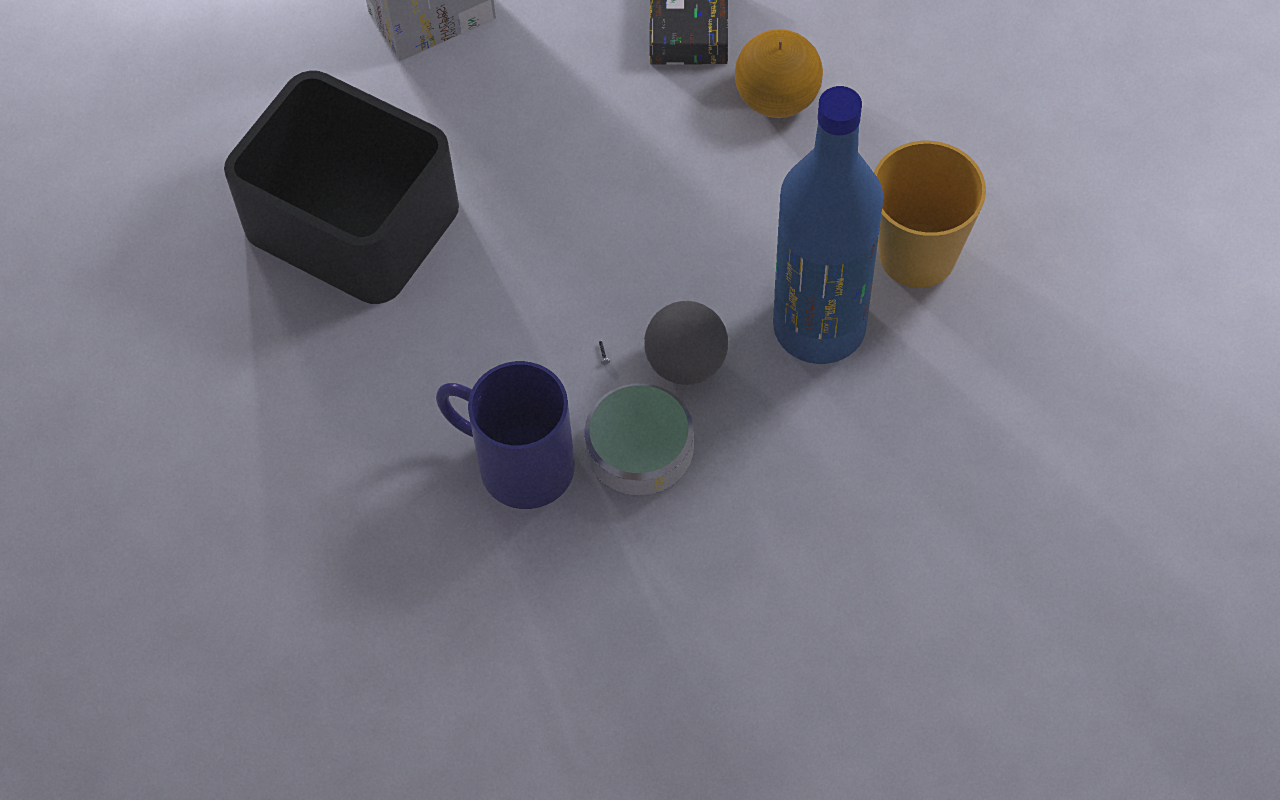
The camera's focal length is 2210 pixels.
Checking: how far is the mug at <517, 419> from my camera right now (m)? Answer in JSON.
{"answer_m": 1.7}

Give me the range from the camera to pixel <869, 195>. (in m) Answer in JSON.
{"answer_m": 1.6}

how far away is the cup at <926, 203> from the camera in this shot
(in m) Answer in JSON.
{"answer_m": 1.8}

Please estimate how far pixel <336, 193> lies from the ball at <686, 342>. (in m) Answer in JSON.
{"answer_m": 0.4}

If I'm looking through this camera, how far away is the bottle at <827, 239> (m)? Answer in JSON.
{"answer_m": 1.6}

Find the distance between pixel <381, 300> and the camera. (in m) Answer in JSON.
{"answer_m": 1.8}

